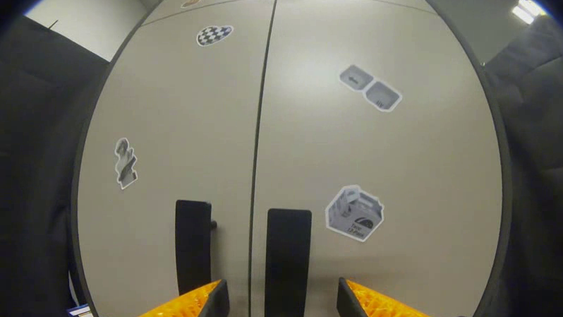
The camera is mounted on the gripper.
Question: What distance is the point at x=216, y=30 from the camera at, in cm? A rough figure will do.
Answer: ~25 centimetres

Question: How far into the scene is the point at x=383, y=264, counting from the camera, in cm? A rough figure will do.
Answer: ~15 centimetres

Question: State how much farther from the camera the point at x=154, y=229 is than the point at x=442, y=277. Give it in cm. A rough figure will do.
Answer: ~5 centimetres

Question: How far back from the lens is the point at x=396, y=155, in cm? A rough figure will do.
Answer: ~18 centimetres

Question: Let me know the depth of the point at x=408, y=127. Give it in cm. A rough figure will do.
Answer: ~18 centimetres

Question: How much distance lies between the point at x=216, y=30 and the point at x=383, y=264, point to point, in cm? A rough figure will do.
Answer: ~35 centimetres

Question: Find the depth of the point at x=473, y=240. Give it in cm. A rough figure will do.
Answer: ~15 centimetres

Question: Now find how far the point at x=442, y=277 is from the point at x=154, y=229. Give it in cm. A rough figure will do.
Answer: ~28 centimetres

